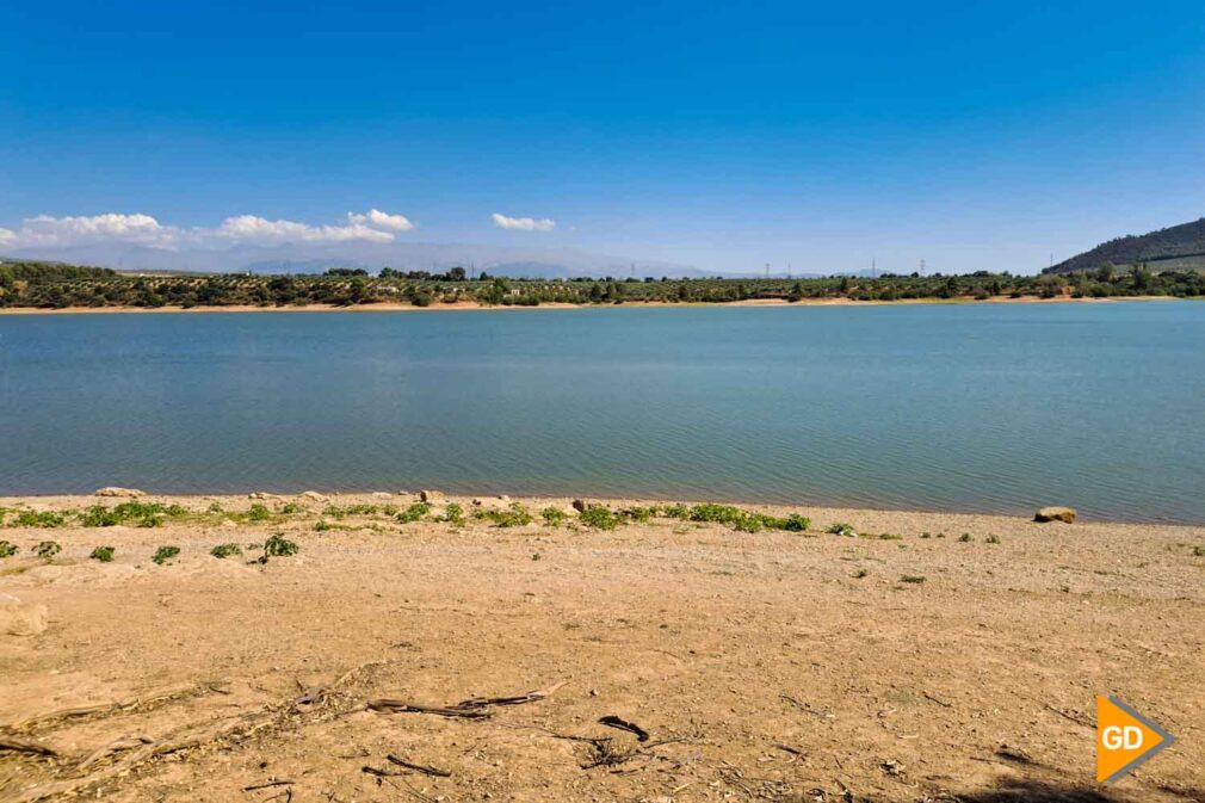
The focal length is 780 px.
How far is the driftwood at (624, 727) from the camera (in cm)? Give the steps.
Opposite edges: (602, 716), (649, 738)
Real size ≈ 37.1 cm
Size in pixels = √((649 − 602)² + (738 − 716)²) = 52 px
Depth = focal length × real size ÷ size in pixels = 780 × 37.1 ÷ 52 = 556.5 cm
